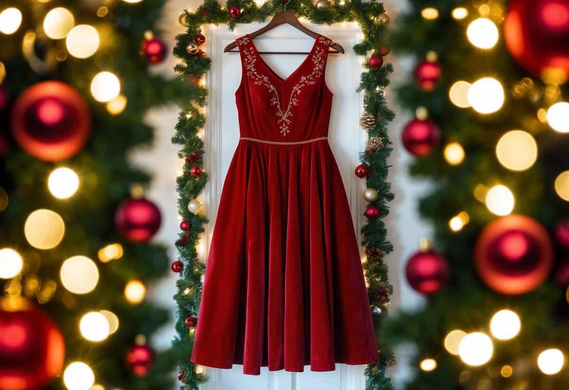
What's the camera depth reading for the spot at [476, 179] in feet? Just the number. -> 4.6
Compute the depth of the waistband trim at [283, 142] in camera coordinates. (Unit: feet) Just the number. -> 7.7
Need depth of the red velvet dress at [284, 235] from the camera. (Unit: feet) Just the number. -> 7.5
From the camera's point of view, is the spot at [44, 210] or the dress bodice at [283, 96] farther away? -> dress bodice at [283, 96]
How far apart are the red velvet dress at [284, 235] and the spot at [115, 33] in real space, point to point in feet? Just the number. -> 3.4
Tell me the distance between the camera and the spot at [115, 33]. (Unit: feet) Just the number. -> 4.7
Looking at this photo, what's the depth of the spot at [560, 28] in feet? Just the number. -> 4.4
